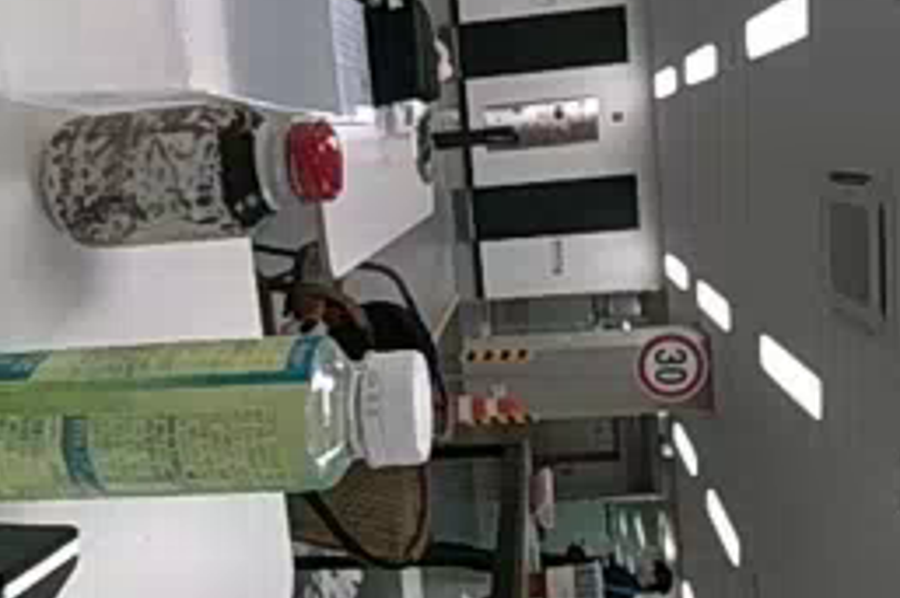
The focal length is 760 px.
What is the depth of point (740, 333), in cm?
552.2
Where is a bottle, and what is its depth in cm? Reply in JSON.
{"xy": [246, 417], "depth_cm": 25.0}
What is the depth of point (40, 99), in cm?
34.2
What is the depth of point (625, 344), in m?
5.272
